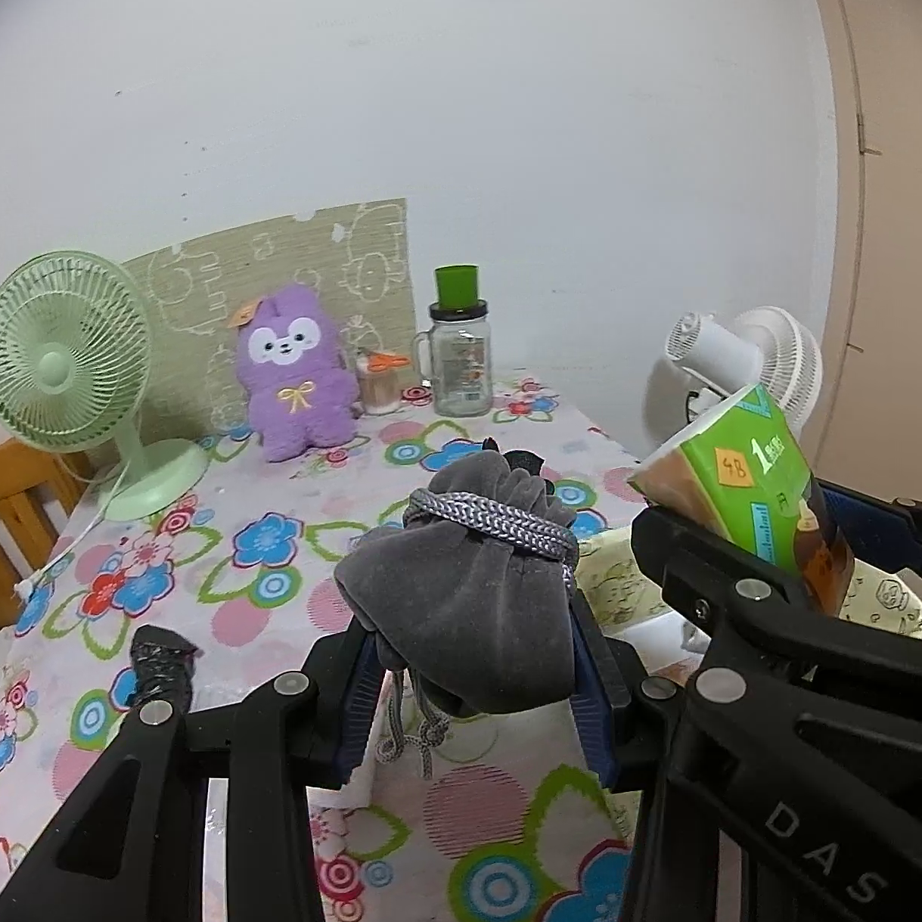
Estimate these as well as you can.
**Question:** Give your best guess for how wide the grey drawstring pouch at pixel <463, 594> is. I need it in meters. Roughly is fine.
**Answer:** ~0.04 m.

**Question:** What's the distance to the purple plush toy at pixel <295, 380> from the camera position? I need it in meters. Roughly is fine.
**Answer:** ~0.51 m.

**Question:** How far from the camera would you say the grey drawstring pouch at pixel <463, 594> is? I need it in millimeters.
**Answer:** ~88 mm.

